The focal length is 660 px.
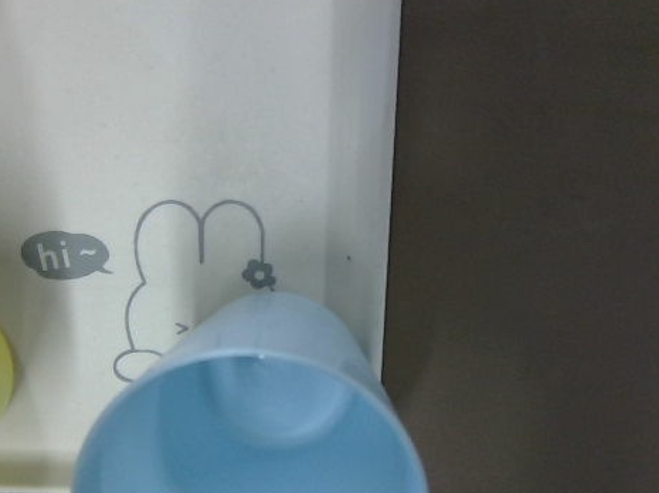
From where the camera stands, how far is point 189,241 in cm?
21.1

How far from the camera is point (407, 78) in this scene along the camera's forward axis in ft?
0.669

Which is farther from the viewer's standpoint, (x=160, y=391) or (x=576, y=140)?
(x=576, y=140)

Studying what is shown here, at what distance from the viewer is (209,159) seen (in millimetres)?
206

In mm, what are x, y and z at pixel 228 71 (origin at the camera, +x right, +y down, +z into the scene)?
(-30, -53, 201)

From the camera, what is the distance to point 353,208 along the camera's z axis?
0.209 meters

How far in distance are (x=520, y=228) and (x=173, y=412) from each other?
0.403ft

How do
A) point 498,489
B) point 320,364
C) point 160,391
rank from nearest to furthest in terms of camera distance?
1. point 320,364
2. point 160,391
3. point 498,489

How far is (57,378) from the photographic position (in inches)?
8.65

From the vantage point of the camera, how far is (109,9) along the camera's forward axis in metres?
0.197

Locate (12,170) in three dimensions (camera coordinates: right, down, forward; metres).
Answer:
(-0.100, -0.024, 0.205)

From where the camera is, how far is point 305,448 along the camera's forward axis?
8.52 inches

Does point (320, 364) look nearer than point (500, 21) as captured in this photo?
Yes

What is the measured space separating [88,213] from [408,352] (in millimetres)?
114

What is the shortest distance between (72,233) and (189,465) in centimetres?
8.3

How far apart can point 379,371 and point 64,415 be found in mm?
110

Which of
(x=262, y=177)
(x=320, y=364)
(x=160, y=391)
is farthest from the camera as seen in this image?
(x=262, y=177)

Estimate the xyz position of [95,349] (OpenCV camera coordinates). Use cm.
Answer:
(-7.9, 3.5, 21.8)

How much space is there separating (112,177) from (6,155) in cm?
3.4

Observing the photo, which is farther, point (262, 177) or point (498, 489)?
point (498, 489)

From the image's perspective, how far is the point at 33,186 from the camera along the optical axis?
0.678 feet

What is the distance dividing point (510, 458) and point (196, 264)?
12.8 cm

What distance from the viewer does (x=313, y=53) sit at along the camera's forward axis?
20.0cm
